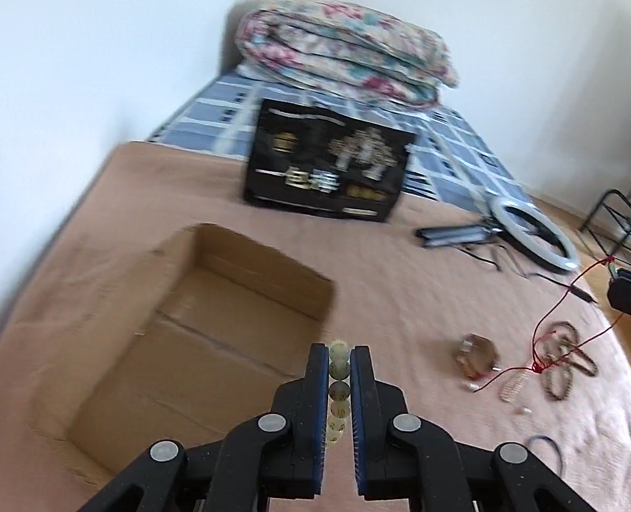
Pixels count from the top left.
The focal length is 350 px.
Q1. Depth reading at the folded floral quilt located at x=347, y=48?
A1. roughly 95.0 centimeters

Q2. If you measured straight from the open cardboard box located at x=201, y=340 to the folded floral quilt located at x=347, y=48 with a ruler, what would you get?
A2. roughly 99.4 centimeters

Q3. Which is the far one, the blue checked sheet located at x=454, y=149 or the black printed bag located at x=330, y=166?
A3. the blue checked sheet

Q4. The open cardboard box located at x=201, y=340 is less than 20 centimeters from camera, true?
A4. no

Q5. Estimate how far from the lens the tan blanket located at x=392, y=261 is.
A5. roughly 47.6 centimeters

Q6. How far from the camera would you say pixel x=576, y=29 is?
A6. roughly 110.1 centimeters

